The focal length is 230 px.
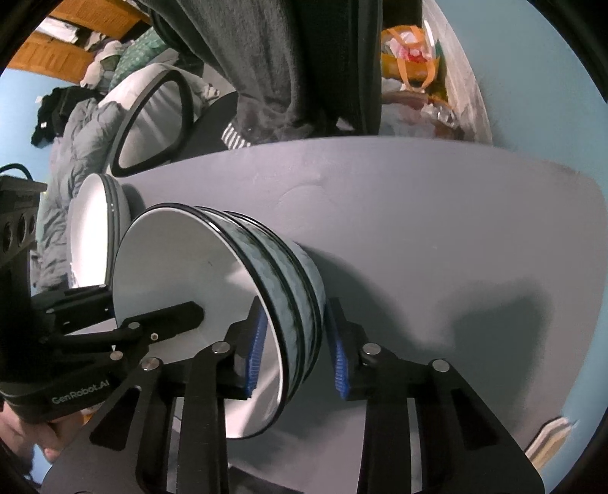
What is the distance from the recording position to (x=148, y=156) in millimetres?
789

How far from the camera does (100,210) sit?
202 millimetres

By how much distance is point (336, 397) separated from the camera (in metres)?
0.151

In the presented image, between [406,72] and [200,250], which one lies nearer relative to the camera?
[200,250]

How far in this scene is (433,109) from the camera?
45.1 cm

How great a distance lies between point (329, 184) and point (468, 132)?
503mm

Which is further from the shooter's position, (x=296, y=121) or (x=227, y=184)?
(x=296, y=121)

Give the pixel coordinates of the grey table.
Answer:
[456, 228]

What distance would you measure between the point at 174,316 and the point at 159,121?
1.028 m

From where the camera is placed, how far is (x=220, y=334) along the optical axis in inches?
5.84

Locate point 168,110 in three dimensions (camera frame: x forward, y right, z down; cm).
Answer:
(81.7, -57.2, -61.9)

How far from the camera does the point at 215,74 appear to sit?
1008 mm

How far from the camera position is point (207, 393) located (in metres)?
0.055

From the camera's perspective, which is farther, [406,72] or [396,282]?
[406,72]

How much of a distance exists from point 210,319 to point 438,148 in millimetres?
190

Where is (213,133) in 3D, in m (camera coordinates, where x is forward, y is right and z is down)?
(0.444, -0.175, -0.245)

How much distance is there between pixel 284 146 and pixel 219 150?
13.30 inches

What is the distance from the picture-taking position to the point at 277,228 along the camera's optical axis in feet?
0.540
